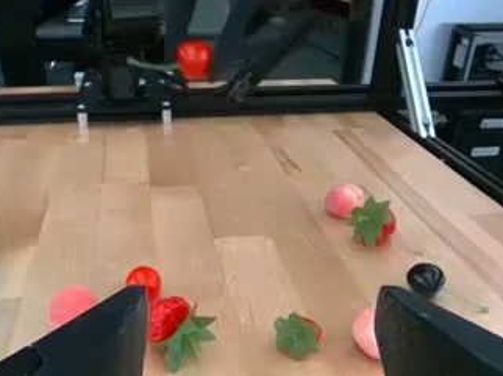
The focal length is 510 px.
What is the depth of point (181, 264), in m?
0.382
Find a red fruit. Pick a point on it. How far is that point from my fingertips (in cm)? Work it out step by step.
Where the fingertips would meet: at (265, 308), depth ≈ 11.0 cm
Red fruit: at (171, 309), depth ≈ 29.4 cm
Ahead = object depth − fingertip depth = 29.4 − 11.0 = 18.4 cm
Right of the fingertips ≈ -3.8 cm
Down from the fingertips ≈ 3.3 cm
Total distance = √(ahead² + right² + down²) = √(18.4² + (-3.8)² + 3.3²) = 19.1 cm
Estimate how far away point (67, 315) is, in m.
0.302
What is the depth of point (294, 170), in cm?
53.7
